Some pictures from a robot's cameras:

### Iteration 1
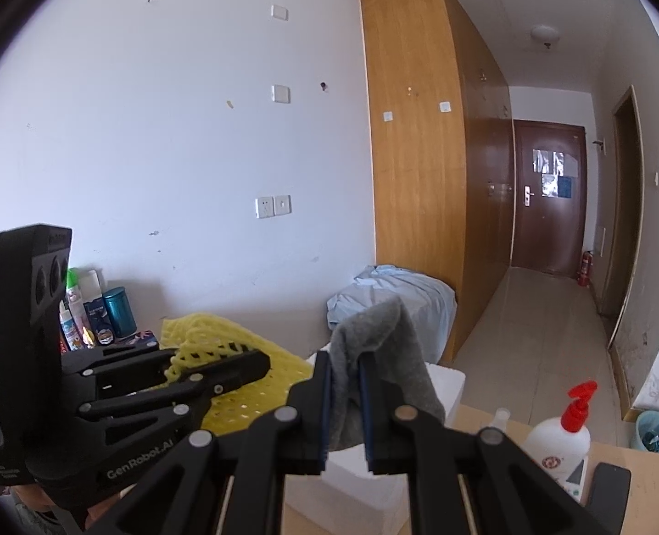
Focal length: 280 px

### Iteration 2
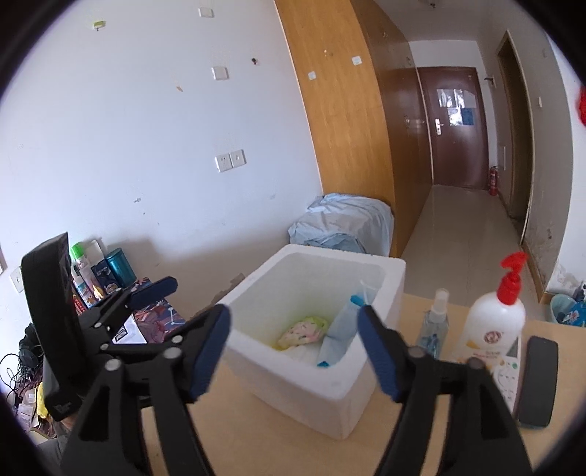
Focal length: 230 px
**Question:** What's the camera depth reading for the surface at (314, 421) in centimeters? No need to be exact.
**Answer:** 19 centimetres

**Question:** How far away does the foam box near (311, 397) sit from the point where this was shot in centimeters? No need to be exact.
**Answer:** 14 centimetres

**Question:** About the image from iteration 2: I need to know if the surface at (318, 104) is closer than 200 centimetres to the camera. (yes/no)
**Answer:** yes

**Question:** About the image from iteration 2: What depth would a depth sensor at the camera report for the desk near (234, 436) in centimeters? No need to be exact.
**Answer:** 22 centimetres

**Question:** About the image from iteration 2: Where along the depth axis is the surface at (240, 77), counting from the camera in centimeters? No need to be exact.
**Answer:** 99 centimetres

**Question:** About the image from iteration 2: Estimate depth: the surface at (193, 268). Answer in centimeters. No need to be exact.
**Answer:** 103 centimetres

